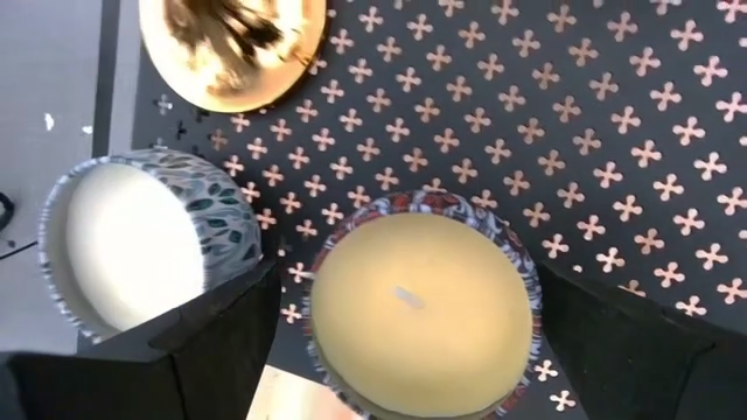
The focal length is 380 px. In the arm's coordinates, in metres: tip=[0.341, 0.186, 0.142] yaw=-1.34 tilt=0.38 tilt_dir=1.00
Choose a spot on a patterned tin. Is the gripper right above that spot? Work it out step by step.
Patterned tin: pixel (407, 309)
Spot straight below the gripper: (411, 279)
Offset right in the image ≈ 0.002 m
Offset up in the image ≈ -0.004 m
Image right, in the arm's axes = (cos(yaw), sin(yaw)) = (cos(-1.34), sin(-1.34)) = (0.229, -0.973)
Image up, in the arm's axes = (-sin(yaw), cos(yaw)) = (0.973, 0.229)
Move = offset right × image right + offset up × image up = 0.002 × (0.229, -0.973) + (-0.004) × (0.973, 0.229) = (-0.003, -0.003) m
Goal = tip + move = (0.341, 0.186) + (-0.003, -0.003) = (0.338, 0.183) m
Length of the move = √((-0.003)² + (-0.003)²) = 0.004 m
Lined up (within 0.02 m)? 0.004 < 0.02, so yes
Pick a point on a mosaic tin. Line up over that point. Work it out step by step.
Mosaic tin: pixel (117, 238)
Spot straight below the gripper: (411, 279)
Offset right in the image ≈ -0.085 m
Offset up in the image ≈ 0.011 m
Image right, in the arm's axes = (cos(yaw), sin(yaw)) = (cos(-1.34), sin(-1.34)) = (0.229, -0.973)
Image up, in the arm's axes = (-sin(yaw), cos(yaw)) = (0.973, 0.229)
Move = offset right × image right + offset up × image up = -0.085 × (0.229, -0.973) + 0.011 × (0.973, 0.229) = (-0.009, 0.085) m
Goal = tip + move = (0.341, 0.186) + (-0.009, 0.085) = (0.332, 0.271) m
Length of the move = √((-0.009)² + 0.085²) = 0.085 m
Lined up before the move (within 0.02 m)? 0.085 ≥ 0.02, so no
